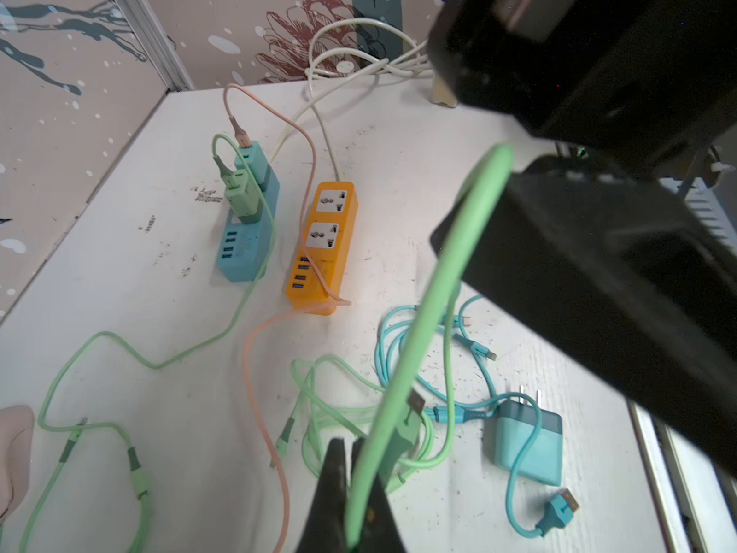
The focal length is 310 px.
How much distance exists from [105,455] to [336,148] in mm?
443

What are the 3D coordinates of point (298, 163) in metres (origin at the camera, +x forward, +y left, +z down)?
(0.464, 0.108, -0.161)

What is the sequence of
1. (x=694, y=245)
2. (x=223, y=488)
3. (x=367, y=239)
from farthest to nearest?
1. (x=367, y=239)
2. (x=223, y=488)
3. (x=694, y=245)

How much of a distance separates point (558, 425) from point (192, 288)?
1.290 feet

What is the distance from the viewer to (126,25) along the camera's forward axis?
564 millimetres

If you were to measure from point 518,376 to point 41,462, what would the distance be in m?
0.466

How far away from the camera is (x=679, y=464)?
24.7 cm

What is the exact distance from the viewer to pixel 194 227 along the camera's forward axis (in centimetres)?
42.4

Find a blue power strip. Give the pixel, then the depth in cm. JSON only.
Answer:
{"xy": [242, 249], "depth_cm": 35.4}

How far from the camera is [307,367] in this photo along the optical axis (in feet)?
1.017

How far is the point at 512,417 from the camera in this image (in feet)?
0.815

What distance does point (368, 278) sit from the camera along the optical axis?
1.156 feet

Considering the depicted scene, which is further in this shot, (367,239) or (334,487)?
(367,239)

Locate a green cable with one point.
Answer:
(424,316)

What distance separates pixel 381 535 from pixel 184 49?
85.6 cm

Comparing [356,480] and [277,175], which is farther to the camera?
[277,175]

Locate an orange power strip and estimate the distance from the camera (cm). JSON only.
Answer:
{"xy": [322, 249], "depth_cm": 34.1}

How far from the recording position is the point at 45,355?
0.347 m

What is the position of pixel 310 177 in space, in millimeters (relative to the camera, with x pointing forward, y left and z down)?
(444, 86, -135)

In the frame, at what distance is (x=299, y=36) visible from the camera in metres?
0.590
